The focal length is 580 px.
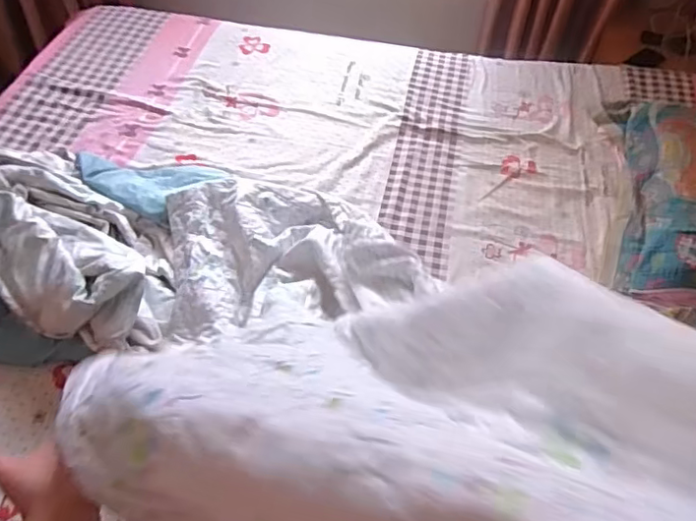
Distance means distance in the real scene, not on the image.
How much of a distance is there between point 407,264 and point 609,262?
2.036 feet

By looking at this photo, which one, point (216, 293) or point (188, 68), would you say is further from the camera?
point (188, 68)

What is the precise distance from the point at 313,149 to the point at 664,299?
91.9cm

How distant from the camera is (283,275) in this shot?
1.20 m

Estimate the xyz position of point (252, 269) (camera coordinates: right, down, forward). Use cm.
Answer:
(-19.4, 1.9, 120.2)

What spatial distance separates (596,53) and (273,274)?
1823mm

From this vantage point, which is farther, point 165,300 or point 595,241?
point 595,241

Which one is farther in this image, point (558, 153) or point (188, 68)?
point (188, 68)

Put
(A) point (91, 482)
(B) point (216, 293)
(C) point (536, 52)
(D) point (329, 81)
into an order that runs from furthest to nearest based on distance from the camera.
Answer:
(C) point (536, 52) > (D) point (329, 81) > (B) point (216, 293) > (A) point (91, 482)

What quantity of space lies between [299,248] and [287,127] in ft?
1.70

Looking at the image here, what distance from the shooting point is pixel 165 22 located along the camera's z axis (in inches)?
76.15

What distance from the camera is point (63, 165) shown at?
1410mm

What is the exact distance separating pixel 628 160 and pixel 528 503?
1.56 m

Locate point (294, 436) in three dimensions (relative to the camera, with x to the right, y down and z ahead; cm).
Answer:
(-2.6, 8.6, 28.7)

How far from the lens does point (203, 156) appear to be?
1507 mm

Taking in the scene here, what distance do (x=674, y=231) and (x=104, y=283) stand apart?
1182 mm

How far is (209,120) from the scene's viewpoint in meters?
1.62

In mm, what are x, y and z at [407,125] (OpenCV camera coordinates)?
(167, -381, 1633)

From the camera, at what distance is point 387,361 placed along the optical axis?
2.318 feet

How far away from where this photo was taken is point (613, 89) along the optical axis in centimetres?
176.9

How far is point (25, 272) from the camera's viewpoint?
1.14m

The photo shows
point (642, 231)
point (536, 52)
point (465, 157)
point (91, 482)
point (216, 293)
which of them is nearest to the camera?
point (91, 482)

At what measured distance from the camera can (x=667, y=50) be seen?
6.745 ft
